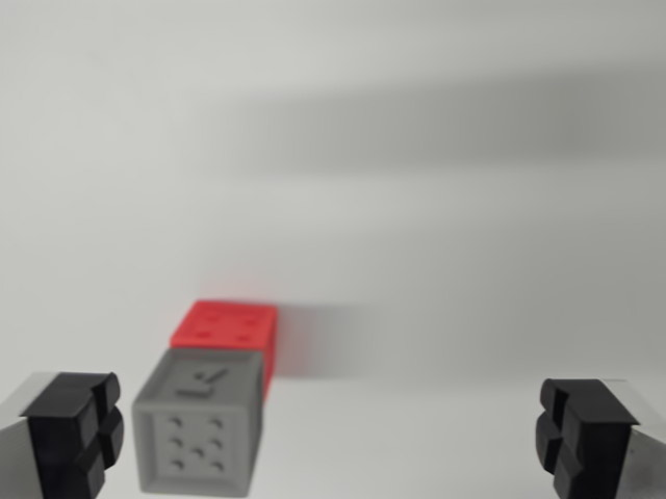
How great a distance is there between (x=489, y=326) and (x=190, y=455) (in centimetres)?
20.2

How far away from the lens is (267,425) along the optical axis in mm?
380

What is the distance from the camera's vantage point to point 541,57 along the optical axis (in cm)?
30.2

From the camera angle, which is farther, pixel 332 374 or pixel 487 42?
pixel 332 374

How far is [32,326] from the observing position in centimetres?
35.8

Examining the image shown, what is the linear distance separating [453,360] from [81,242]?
0.256 m

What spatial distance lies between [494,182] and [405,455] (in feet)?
0.678

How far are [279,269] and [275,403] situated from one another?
101 millimetres

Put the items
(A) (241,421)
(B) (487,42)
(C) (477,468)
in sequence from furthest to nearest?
(C) (477,468) → (B) (487,42) → (A) (241,421)

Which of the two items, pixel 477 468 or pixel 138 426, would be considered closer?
pixel 138 426

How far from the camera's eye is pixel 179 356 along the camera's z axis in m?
0.297

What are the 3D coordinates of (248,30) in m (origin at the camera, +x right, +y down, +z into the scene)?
(-0.053, -0.125, 0.299)

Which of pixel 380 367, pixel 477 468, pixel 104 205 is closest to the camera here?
pixel 104 205

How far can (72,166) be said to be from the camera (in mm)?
324

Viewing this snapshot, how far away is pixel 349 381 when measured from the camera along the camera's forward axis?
367 millimetres

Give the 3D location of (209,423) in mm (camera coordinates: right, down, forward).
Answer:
(-63, 83, 255)

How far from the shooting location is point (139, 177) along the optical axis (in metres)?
0.326

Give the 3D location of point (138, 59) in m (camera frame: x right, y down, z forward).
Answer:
(-0.116, -0.110, 0.305)

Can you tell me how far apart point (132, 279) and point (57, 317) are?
60mm

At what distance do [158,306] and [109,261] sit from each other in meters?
0.042

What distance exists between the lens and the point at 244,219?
333 millimetres

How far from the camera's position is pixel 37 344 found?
36.2 cm
